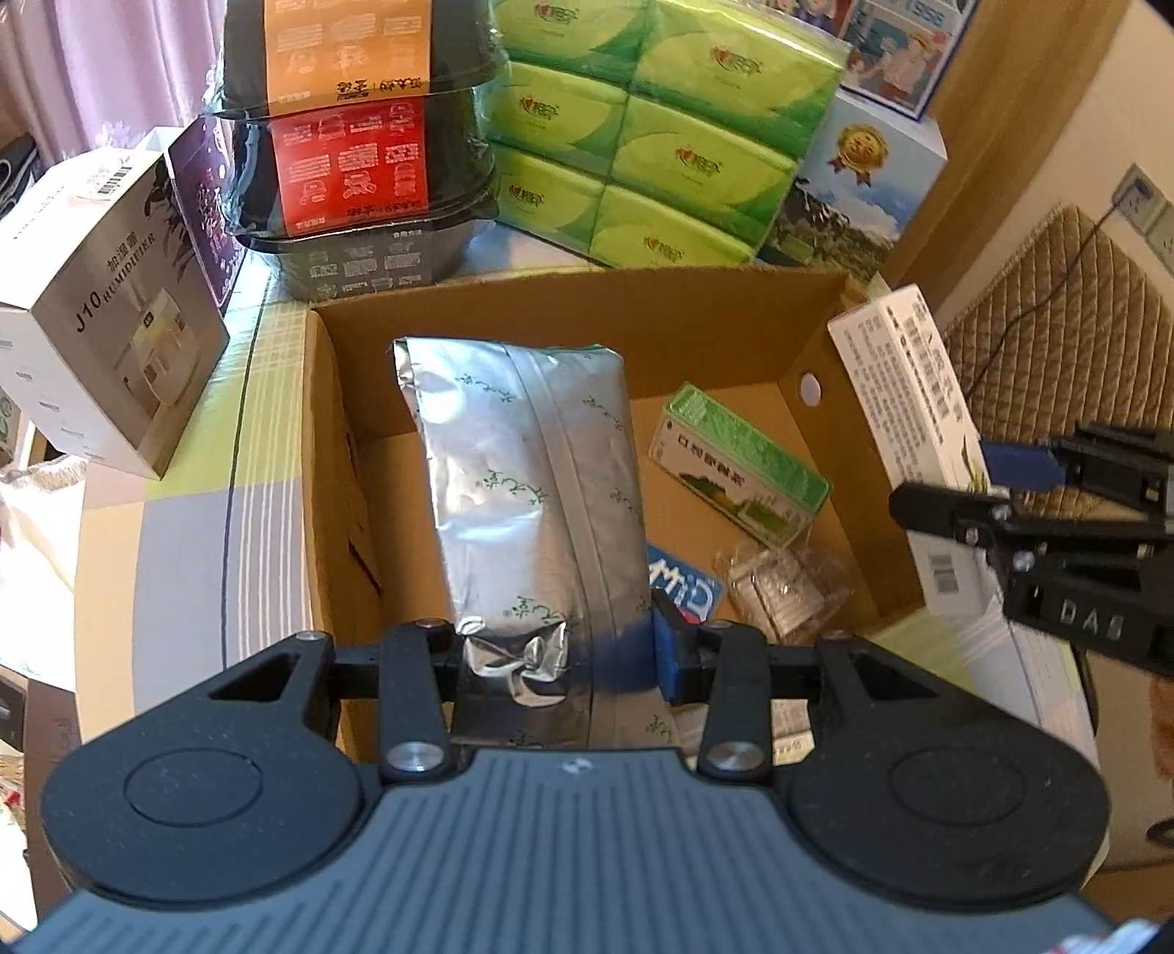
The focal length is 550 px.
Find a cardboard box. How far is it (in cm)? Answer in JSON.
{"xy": [715, 452], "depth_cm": 32.8}
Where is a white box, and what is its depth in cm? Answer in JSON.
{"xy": [136, 316], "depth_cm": 24.3}
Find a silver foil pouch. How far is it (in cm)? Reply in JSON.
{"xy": [527, 435], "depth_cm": 12.8}
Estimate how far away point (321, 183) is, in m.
0.295
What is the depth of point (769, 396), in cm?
42.3
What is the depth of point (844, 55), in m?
0.251
